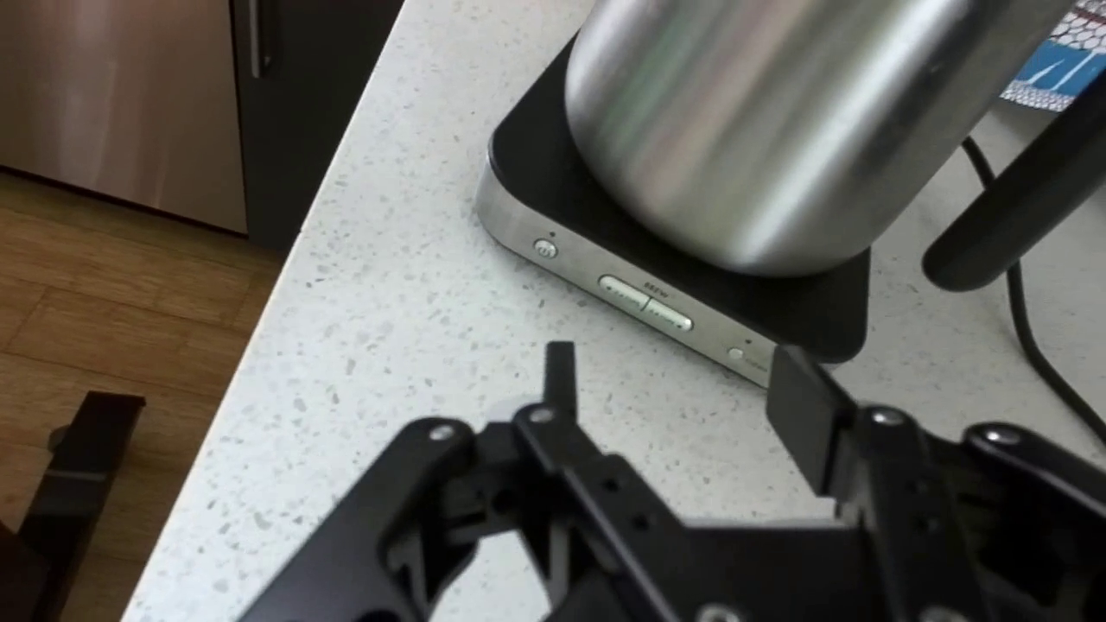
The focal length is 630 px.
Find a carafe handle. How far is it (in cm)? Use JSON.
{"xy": [1011, 198], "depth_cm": 17.9}
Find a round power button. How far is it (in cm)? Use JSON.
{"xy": [545, 249], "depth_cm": 24.9}
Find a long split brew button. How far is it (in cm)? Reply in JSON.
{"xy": [639, 301], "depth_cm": 25.0}
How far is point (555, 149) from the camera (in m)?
0.26
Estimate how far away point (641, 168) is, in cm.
23.4
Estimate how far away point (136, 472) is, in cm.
95.3
